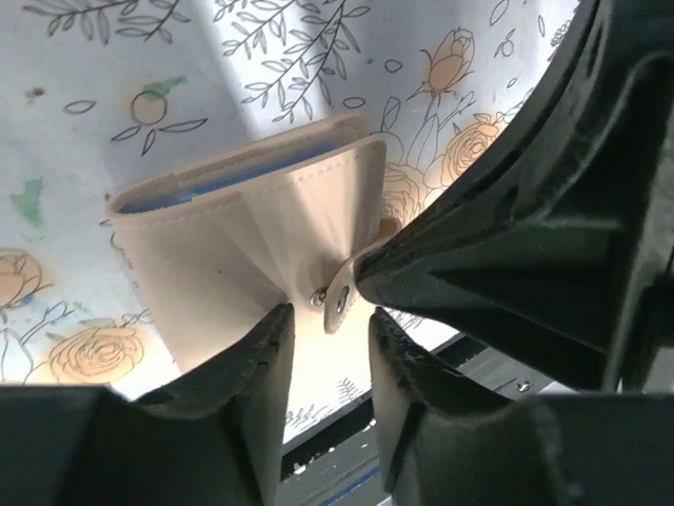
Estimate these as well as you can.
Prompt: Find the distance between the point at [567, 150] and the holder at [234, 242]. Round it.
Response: About 8 cm.

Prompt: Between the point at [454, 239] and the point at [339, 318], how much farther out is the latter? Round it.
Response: Something like 5 cm.

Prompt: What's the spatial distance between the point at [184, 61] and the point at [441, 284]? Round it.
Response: That's roughly 9 cm.

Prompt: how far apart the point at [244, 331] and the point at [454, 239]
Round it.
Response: It's about 7 cm.

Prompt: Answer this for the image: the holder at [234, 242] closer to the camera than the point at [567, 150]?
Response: No.

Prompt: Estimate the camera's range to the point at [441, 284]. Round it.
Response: Around 13 cm.

